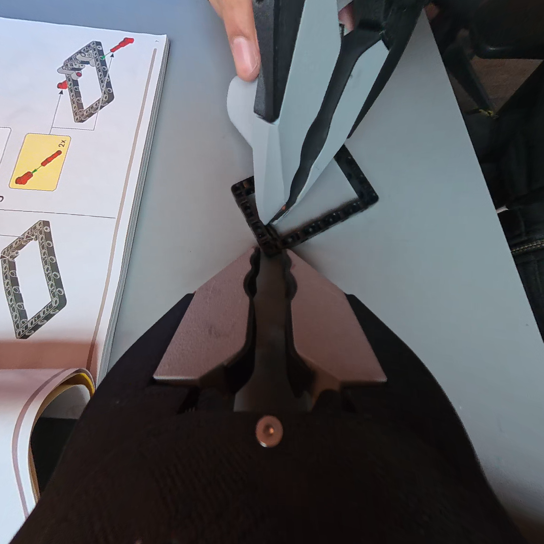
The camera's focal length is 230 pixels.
In this image, the depth of the instruction booklet at (73, 176) is roughly 0.154 m.
Relative to the camera, the grey tabletop at (191, 176) sits at a depth of 0.162 m.
The distance from the camera to the spot at (19, 72) is 0.167 m.
The scene depth at the spot at (2, 486) is 0.089 m.
Comparing how far the spot at (273, 220) and the spot at (425, 102) are from the camera, the farther is the spot at (425, 102).
